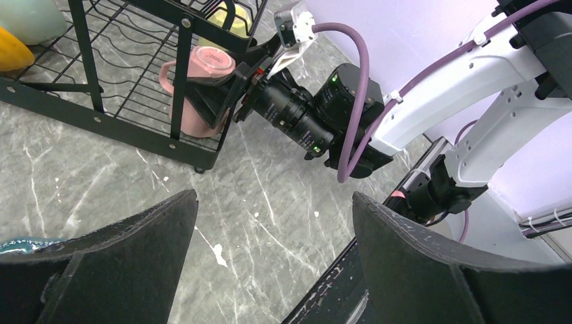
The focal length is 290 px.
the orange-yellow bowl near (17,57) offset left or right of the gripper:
Left: 32.5 cm
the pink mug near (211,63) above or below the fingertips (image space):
Above
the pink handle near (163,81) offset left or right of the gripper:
Left: 16.6 cm
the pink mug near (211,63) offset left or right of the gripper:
Left: 9.1 cm
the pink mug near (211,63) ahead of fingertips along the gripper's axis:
25.1 cm
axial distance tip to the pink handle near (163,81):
26.2 cm
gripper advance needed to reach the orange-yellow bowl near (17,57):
24.1 cm
